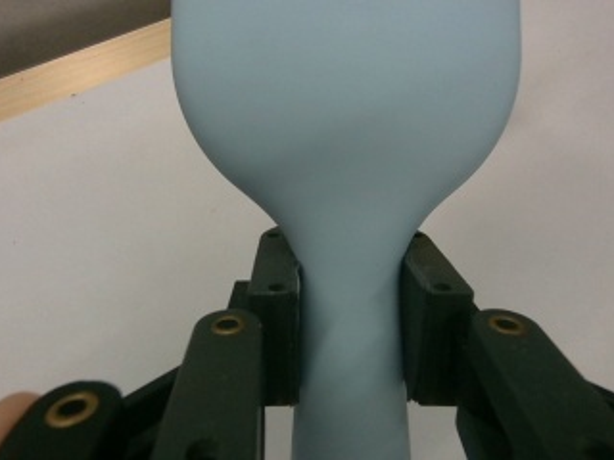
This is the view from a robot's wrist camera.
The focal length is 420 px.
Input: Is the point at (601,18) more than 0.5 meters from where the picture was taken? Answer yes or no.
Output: No
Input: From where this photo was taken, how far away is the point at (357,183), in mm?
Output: ~75 millimeters
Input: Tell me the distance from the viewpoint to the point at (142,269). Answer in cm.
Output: ~23.1 centimeters
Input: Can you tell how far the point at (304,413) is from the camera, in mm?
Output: ~81 millimeters
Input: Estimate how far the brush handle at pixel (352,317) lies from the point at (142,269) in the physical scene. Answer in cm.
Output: ~18.1 centimeters
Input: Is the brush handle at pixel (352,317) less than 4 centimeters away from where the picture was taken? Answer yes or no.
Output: No
